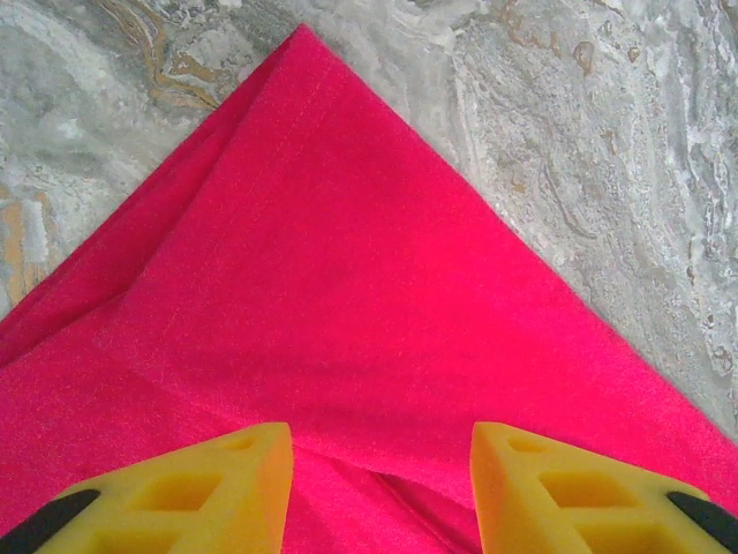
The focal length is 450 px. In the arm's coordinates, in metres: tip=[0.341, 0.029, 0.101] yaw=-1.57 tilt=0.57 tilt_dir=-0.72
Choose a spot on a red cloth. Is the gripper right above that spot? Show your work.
Red cloth: at (306, 274)
Spot straight below the gripper: (298, 370)
Gap right in the image ~ 0.004 m
Gap up in the image ~ 0.035 m
Image right, in the arm's axes = (cos(yaw), sin(yaw)) = (cos(-1.57), sin(-1.57)) = (0.001, -1.000)
Image up, in the arm's axes = (-sin(yaw), cos(yaw)) = (1.000, 0.001)
Move = gap right * image right + gap up * image up = 0.004 * (0.001, -1.000) + 0.035 * (1.000, 0.001) = (0.035, -0.004) m
Target = tip + move = (0.341, 0.029) + (0.035, -0.004) = (0.376, 0.025) m
Distance to move = sqrt(0.035**2 + (-0.004)**2) = 0.035 m
Lined up (within 0.02 m)? 0.035 >= 0.02, so no
